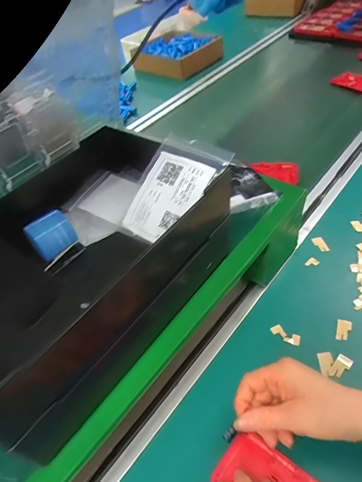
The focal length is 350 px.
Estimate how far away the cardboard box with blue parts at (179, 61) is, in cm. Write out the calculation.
Edges: (142, 50), (219, 60)
True size ≈ 22.5 cm
Size in the image = sqrt((219 - 142)^2 + (60 - 50)^2) = 78 px
Depth = focal length * true size / size in the image = 350 * 22.5 / 78 = 101.0 cm
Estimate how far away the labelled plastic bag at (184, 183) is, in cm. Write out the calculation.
Edges: (202, 142), (142, 238)
True size ≈ 10.0 cm
Size in the image = sqrt((202 - 142)^2 + (238 - 142)^2) = 113 px
Depth = focal length * true size / size in the image = 350 * 10.0 / 113 = 31.0 cm
